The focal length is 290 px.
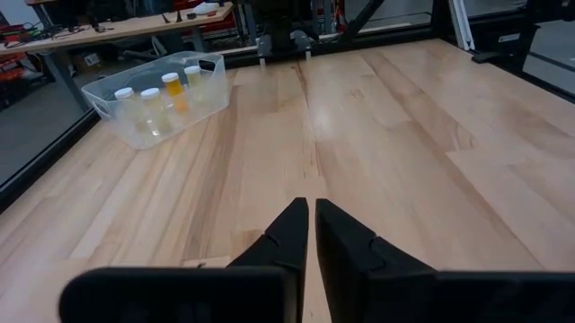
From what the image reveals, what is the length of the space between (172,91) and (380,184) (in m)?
0.37

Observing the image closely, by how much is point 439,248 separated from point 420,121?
21.1 centimetres

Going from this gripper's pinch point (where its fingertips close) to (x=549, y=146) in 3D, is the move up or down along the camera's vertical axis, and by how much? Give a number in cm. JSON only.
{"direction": "up", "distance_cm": 3.9}

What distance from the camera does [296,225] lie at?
0.08 metres

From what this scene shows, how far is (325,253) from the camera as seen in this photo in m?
0.09

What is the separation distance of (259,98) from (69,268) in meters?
0.37

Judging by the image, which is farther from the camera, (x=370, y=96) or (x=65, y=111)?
(x=65, y=111)

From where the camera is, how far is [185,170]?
375 millimetres

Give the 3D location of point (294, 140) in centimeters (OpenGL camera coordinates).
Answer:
(0.7, 3.3, -39.9)

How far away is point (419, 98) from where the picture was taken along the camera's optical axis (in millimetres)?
447

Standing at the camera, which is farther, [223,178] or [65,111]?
[65,111]

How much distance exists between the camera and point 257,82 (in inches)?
23.52

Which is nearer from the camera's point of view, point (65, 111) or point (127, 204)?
point (127, 204)

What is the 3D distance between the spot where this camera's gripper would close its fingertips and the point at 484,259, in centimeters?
18.7

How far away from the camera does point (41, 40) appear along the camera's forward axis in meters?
2.15

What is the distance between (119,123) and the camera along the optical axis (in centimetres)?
40.9

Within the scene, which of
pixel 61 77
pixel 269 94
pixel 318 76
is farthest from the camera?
pixel 61 77

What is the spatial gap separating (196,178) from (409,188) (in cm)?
24.6

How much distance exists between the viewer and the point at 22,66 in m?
3.77

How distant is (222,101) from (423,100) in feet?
1.07

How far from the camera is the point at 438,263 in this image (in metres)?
0.22

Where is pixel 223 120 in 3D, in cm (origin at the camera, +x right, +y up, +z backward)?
(-10.9, 7.2, -47.7)

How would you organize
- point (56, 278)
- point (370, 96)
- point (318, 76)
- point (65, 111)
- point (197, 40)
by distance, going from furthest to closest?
point (65, 111), point (197, 40), point (318, 76), point (370, 96), point (56, 278)

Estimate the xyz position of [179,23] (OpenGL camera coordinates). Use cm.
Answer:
(-72.0, 92.1, -188.6)

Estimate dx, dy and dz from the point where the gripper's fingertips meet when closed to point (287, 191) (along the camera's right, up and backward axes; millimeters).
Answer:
(-12, -10, -207)

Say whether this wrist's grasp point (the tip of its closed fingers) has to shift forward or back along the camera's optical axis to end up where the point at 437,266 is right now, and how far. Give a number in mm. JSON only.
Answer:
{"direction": "forward", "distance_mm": 113}

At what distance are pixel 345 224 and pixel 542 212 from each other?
264 millimetres
